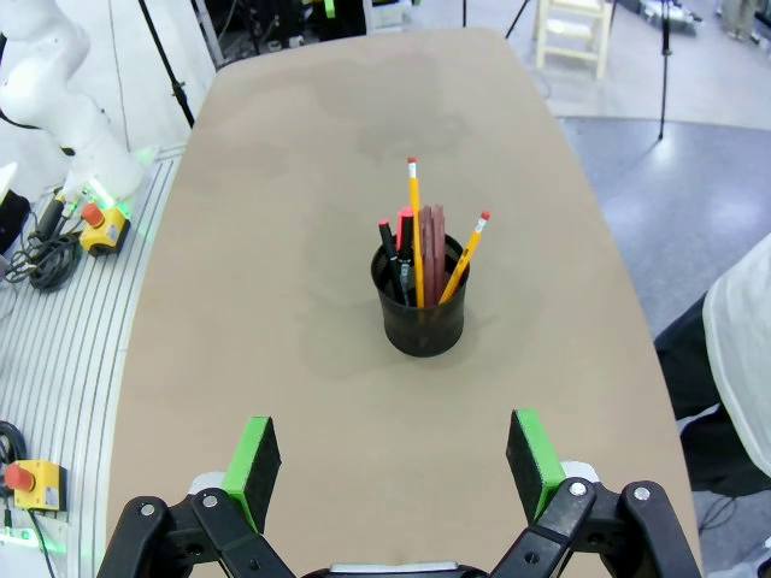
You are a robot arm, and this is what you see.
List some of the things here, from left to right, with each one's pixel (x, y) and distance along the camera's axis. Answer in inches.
- black tripod: [178, 92], 38.5 in
- black pen: [389, 249], 15.0 in
- black pen: [405, 251], 15.2 in
- yellow pencil: [416, 206], 14.2 in
- black pen cup: [428, 331], 15.3 in
- yellow pencil: [466, 255], 13.8 in

